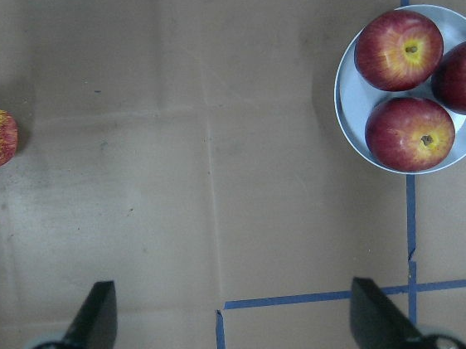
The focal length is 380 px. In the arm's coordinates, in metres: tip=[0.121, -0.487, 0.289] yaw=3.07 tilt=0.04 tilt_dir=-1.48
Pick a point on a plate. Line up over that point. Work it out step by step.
Plate: at (356, 98)
Going straight down, the gripper lands at: (215, 186)
Offset right in the image ≈ 0.159 m
Offset up in the image ≈ 0.099 m
Image right, in the arm's axes = (cos(yaw), sin(yaw)) = (cos(3.07), sin(3.07)) = (-0.997, 0.072)
Image up, in the arm's axes = (-sin(yaw), cos(yaw)) = (-0.072, -0.997)
Move = offset right × image right + offset up × image up = 0.159 × (-0.997, 0.072) + 0.099 × (-0.072, -0.997) = (-0.166, -0.087) m
Target = tip + move = (0.121, -0.487) + (-0.166, -0.087) = (-0.045, -0.574) m
Length of the move = √((-0.166)² + (-0.087)²) = 0.187 m
Already lined up (within 0.02 m)? 0.187 ≥ 0.02, so no
